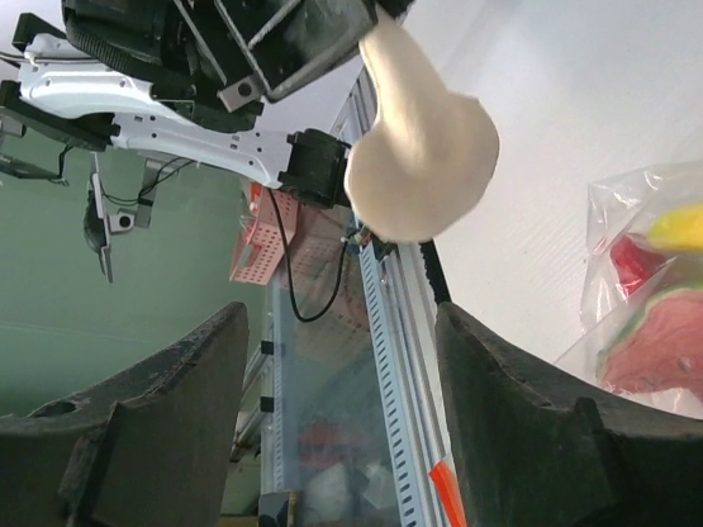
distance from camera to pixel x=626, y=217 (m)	0.28
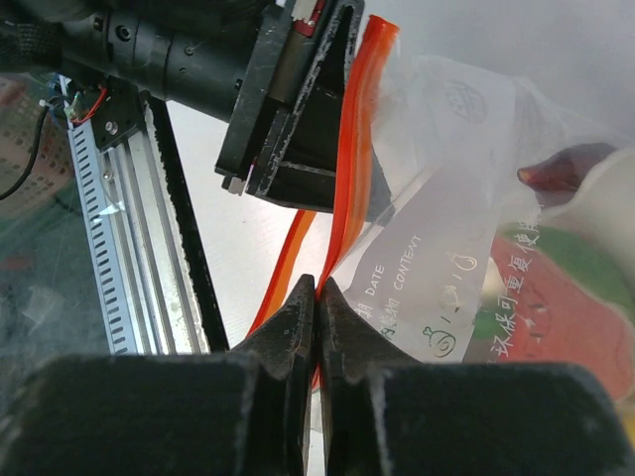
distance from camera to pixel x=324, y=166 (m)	0.20
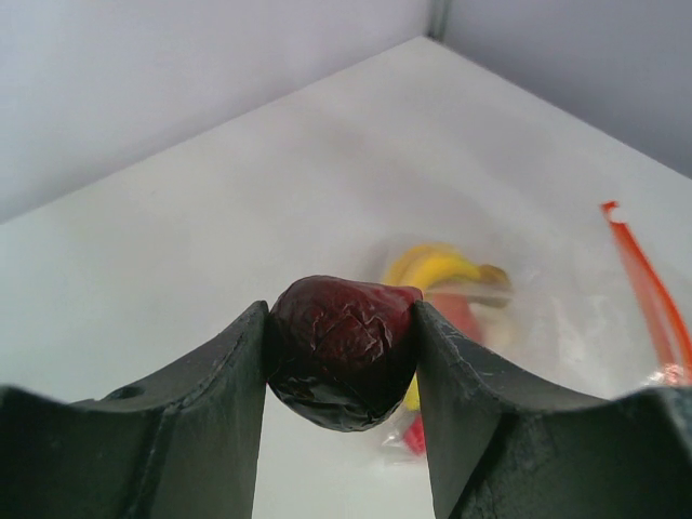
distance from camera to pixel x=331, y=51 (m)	0.70
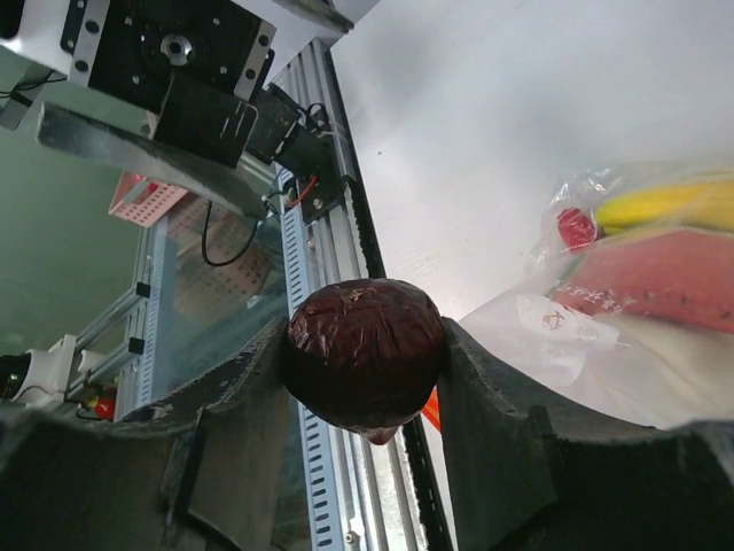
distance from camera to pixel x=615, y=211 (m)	0.31
